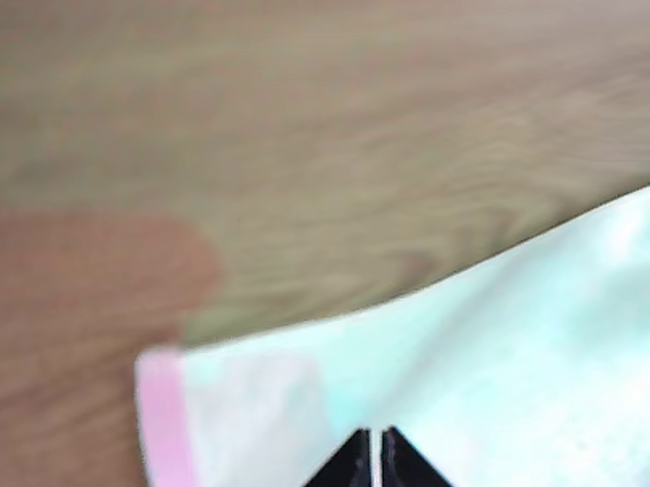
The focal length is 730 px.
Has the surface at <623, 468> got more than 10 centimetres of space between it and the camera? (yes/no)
Yes.
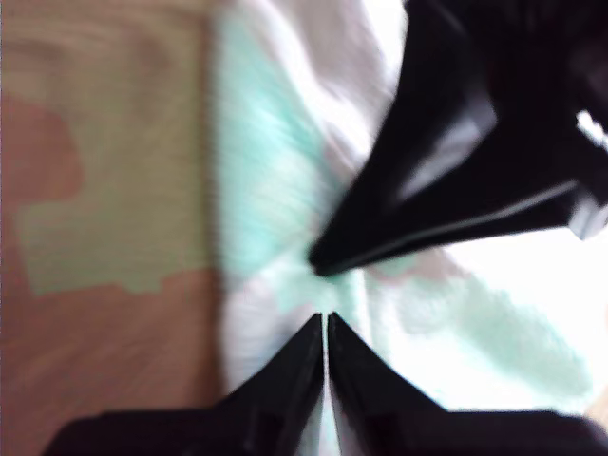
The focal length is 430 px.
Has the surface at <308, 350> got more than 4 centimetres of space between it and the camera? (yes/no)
Yes.
